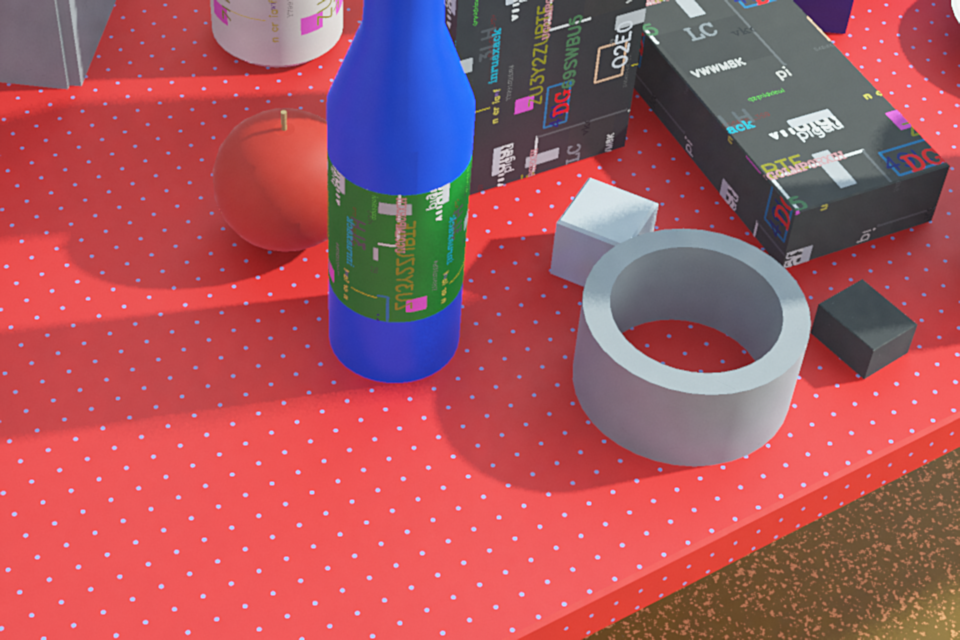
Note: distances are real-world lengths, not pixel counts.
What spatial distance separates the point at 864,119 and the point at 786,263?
8.7 centimetres

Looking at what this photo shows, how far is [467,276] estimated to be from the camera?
2.745ft

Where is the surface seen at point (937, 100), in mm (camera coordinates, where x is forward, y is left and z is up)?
(948, -247, 119)

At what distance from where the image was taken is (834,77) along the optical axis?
894 millimetres

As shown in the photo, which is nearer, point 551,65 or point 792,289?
point 792,289

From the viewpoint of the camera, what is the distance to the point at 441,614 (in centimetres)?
70.5

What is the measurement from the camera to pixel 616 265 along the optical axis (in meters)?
0.78

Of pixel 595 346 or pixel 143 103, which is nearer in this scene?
pixel 595 346

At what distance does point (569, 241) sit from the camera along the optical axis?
81.9 cm

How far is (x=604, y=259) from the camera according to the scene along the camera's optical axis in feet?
2.56

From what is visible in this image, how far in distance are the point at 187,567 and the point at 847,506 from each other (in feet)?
3.79

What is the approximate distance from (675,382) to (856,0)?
0.37 meters

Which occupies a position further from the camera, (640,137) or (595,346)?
(640,137)

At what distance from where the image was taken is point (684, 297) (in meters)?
0.81

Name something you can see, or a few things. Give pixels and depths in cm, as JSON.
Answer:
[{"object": "block", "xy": [863, 328], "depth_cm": 79.9}, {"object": "box", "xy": [784, 126], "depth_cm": 86.6}]

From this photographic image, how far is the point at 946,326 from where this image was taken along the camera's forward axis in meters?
0.83

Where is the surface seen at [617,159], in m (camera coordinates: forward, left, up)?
(0.900, -0.071, 0.082)

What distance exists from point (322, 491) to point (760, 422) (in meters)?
0.19
